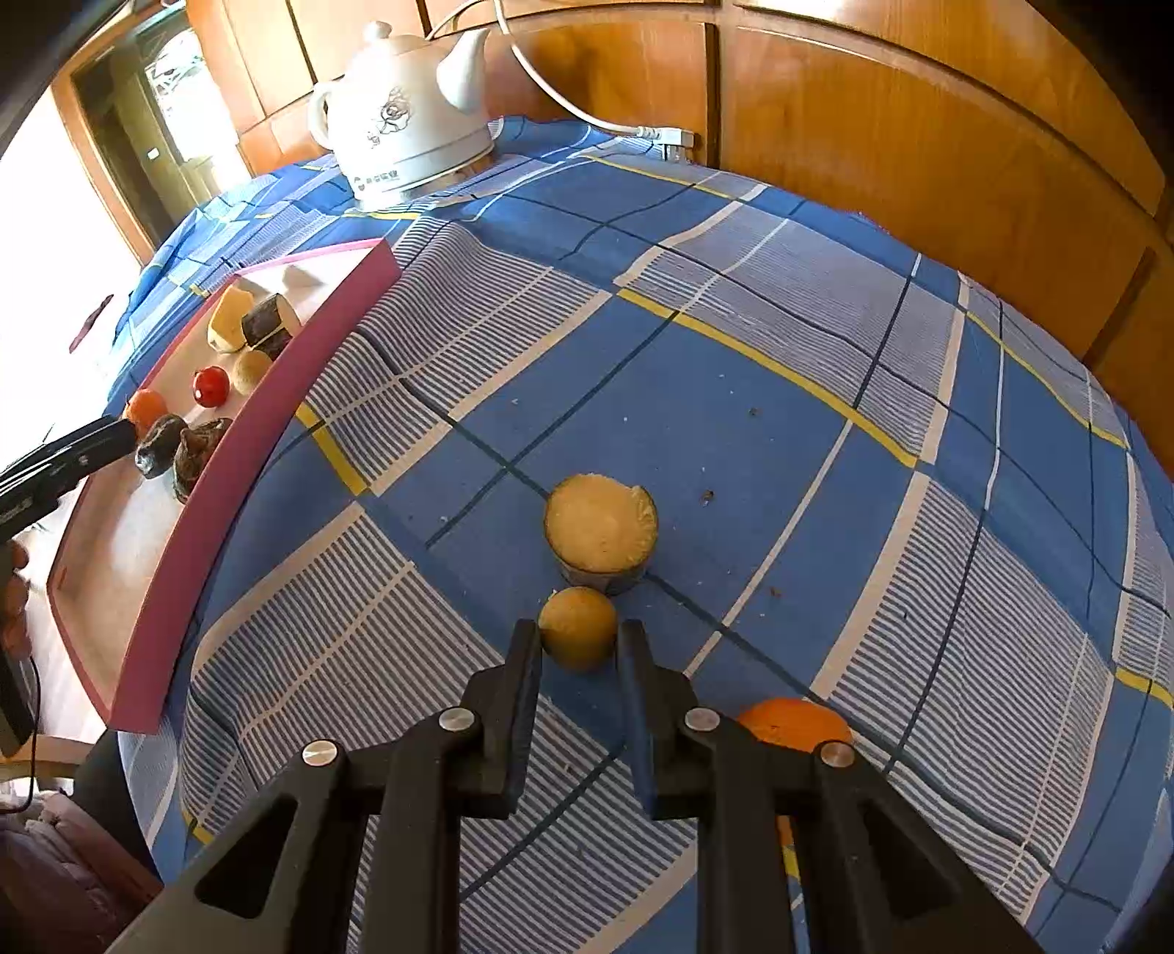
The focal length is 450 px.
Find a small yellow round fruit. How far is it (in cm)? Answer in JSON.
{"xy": [577, 624], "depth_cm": 11.8}
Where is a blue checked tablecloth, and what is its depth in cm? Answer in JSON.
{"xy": [734, 410], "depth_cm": 17.1}
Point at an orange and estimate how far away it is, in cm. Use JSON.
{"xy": [791, 723], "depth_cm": 9.3}
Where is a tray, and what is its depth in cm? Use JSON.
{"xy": [219, 471], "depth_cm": 15.0}
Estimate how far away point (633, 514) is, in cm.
13.0
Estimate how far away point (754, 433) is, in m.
0.17
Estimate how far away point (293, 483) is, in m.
0.16
